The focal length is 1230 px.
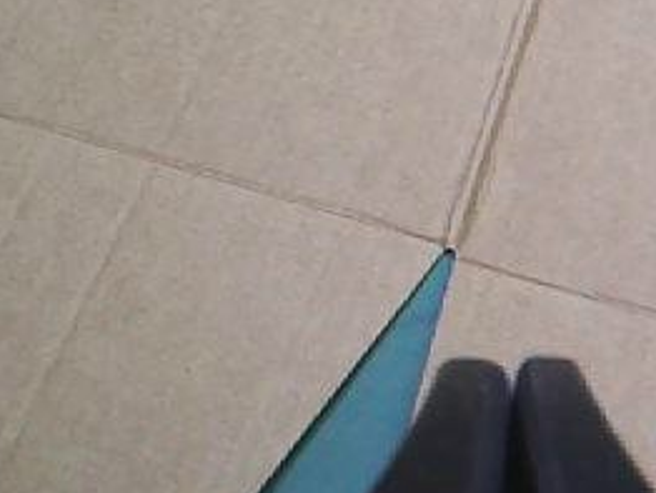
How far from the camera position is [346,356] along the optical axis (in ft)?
0.796

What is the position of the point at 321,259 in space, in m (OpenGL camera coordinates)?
(-0.001, -0.002, -0.251)

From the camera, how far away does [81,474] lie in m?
0.236

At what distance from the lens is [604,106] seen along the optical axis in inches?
10.29

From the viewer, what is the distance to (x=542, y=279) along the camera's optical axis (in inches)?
9.69

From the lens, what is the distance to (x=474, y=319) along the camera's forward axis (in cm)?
24.3

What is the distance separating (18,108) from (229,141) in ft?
0.146

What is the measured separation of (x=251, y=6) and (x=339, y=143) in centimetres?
4.0

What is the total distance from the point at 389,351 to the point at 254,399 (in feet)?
0.087

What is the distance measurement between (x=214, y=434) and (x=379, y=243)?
0.158 ft

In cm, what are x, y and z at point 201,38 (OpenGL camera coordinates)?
(-2.8, 4.5, -27.3)

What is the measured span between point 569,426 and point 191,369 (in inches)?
5.80

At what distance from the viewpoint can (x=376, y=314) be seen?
24.6 centimetres

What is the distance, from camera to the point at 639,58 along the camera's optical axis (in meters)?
0.266

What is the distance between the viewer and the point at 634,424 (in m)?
0.233

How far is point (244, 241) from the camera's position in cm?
25.3

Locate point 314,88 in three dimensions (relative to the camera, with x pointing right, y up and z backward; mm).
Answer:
(-3, 34, -267)
